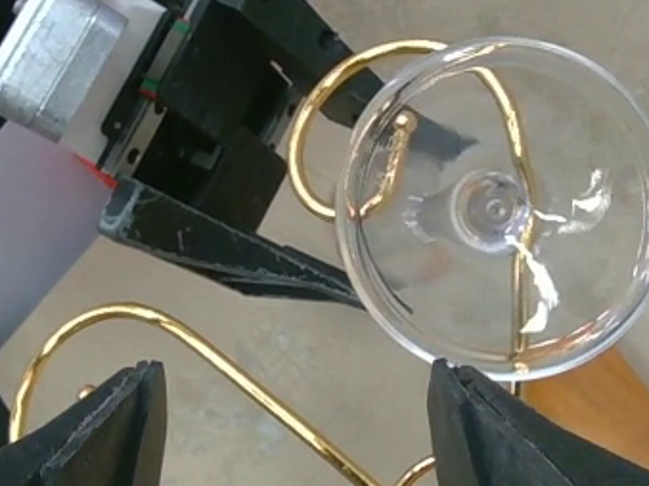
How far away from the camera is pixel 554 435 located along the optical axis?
4.02 inches

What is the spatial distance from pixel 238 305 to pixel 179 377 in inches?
2.68

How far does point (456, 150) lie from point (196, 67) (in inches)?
5.02

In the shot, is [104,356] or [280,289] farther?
[104,356]

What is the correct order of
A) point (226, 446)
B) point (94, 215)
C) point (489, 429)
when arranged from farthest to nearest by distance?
point (94, 215), point (226, 446), point (489, 429)

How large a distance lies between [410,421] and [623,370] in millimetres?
133

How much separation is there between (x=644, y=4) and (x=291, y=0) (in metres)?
0.349

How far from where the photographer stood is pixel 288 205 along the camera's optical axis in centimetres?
61.3

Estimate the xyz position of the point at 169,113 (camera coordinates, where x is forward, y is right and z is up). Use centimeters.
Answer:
(30.3, -5.7, 4.8)

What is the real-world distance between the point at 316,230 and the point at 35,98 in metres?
0.371

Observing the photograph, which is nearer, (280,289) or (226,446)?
(280,289)

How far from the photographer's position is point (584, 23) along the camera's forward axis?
1.854 feet

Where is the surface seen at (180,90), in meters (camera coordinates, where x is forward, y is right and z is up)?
(0.291, -0.051, 0.054)

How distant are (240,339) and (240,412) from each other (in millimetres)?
51

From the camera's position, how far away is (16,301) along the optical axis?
2.318ft

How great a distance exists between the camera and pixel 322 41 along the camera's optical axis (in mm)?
313

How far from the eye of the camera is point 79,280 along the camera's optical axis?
675 mm

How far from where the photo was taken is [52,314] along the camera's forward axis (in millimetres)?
674

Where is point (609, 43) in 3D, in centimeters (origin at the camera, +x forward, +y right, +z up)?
(55.3, 19.1, 13.4)

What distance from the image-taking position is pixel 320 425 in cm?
54.6

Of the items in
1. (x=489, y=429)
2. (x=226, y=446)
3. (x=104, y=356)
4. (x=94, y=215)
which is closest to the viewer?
(x=489, y=429)

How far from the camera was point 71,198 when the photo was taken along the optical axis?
0.679m

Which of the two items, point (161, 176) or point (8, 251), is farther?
point (8, 251)
